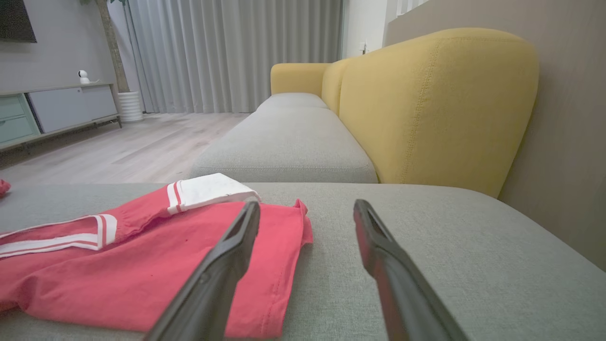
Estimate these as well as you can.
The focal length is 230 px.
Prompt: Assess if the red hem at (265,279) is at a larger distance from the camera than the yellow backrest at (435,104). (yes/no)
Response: No

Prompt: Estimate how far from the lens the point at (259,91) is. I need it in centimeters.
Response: 357.2 cm

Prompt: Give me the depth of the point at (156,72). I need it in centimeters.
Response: 342.8 cm

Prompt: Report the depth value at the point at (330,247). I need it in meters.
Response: 0.274 m

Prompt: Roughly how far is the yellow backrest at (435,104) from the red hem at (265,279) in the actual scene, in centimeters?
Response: 53.5 cm

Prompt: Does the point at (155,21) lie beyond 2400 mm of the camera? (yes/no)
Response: Yes

